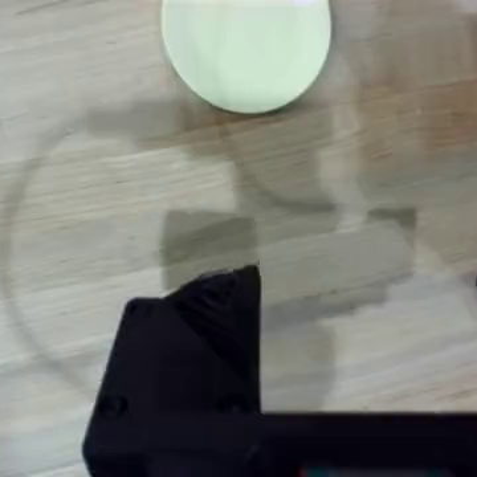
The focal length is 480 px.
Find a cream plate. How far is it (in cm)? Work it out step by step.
Location: (248, 52)
Edges: (166, 56), (327, 56)
Size in the image = 327 - 166 = 161 px
Real size ~ 11.1 cm
Distance from the camera = focal length * real size / size in the image = 480 * 11.1 / 161 = 33.1 cm
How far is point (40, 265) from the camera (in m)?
0.343
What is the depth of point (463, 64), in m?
0.358
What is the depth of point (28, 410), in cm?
35.9
